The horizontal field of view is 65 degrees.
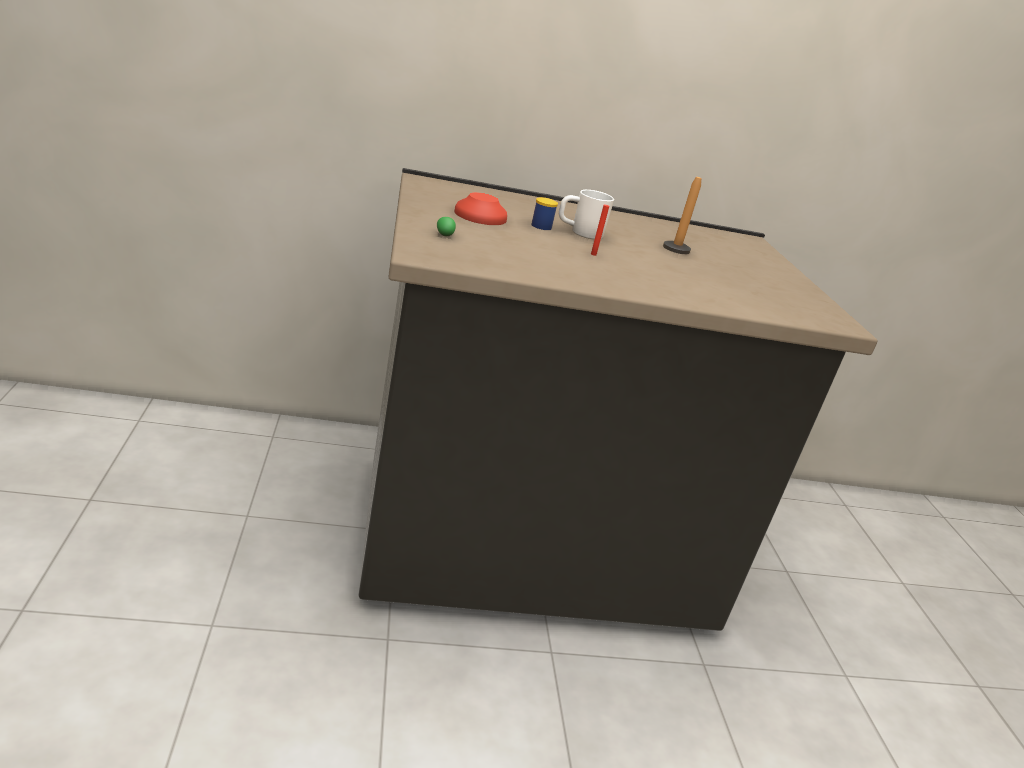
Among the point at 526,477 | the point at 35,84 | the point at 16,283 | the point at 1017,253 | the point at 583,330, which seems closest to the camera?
the point at 583,330

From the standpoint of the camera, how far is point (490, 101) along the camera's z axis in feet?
6.385

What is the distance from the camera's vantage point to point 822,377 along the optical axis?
153.5 centimetres

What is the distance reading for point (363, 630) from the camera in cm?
166.3

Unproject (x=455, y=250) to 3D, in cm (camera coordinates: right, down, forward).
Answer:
(-10.1, -23.9, 143.0)

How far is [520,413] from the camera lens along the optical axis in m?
1.514

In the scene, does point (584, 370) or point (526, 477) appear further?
point (526, 477)

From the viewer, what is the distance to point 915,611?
210.2 centimetres

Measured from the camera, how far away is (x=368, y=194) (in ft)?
6.655

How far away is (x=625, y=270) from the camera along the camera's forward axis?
1528 millimetres

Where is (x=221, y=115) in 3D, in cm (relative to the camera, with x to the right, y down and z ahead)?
(-69.4, -64.1, 190.7)

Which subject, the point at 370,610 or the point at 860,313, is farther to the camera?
the point at 860,313

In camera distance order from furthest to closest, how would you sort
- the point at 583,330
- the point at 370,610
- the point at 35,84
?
the point at 35,84 > the point at 370,610 > the point at 583,330

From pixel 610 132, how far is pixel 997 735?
1.652m

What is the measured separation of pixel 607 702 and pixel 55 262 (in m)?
1.716

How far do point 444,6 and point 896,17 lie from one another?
1091 millimetres

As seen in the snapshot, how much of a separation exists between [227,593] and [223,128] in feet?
3.566

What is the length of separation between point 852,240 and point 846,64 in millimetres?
470

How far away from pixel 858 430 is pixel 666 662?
3.835ft

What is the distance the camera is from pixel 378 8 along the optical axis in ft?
5.993

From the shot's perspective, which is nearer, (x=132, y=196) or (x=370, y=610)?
(x=370, y=610)

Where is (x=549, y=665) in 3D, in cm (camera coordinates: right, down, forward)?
(7.9, 59.3, 168.2)

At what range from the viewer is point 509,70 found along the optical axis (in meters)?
1.916
